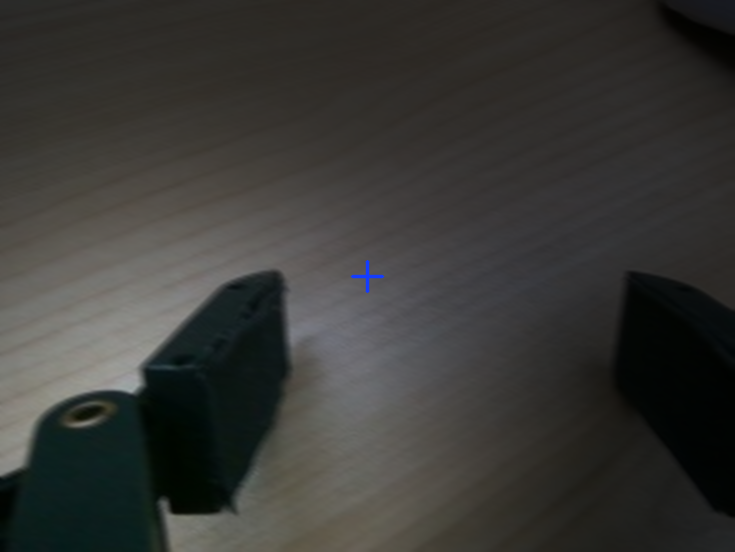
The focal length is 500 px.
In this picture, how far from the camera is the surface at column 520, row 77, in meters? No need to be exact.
I'd say 0.15 metres.
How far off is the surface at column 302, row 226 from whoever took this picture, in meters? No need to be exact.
0.12 metres from the camera.
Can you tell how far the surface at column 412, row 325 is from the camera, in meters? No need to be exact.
The surface at column 412, row 325 sits about 0.11 metres away.
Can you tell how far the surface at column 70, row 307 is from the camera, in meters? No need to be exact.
I'd say 0.12 metres.
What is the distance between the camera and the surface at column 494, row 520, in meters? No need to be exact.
I'd say 0.09 metres.
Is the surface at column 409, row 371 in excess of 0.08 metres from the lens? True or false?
true
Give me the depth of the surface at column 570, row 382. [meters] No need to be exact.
The surface at column 570, row 382 sits about 0.10 metres away.
